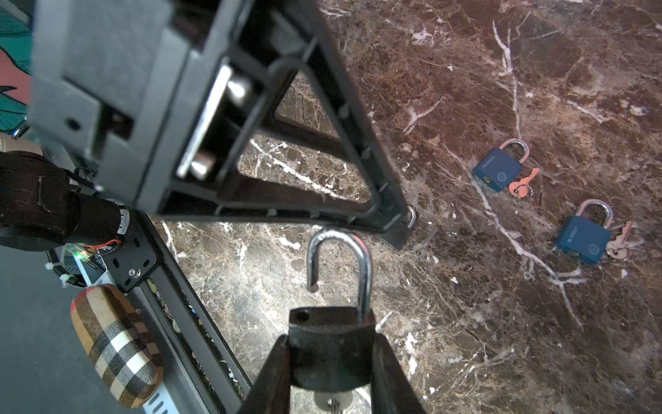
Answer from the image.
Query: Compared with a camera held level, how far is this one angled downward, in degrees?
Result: ~74 deg
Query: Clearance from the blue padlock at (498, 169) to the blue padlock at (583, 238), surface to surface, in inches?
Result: ~2.4 in
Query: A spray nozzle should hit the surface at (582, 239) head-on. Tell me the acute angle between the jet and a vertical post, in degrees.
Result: ~2 deg
